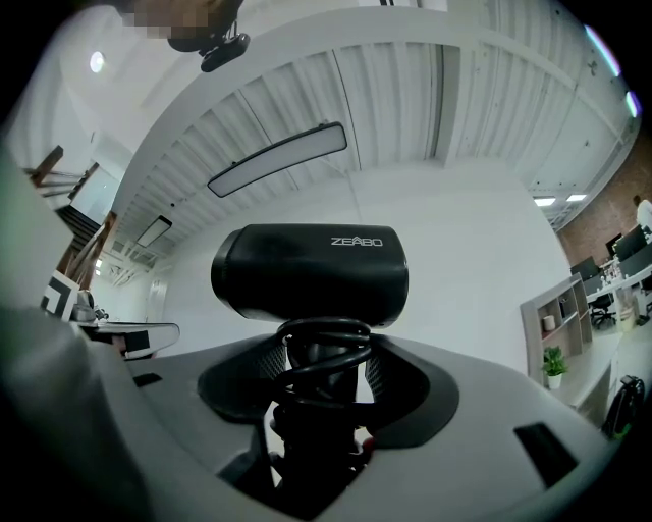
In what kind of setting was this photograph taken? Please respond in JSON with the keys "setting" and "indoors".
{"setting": "office or workspace", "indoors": true}
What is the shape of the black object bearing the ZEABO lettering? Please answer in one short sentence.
It is roughly cylindrical, with rounded edges.
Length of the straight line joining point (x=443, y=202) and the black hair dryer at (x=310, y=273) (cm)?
approx. 147.7 cm
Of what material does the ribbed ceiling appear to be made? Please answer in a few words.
Corrugated metal, painted white
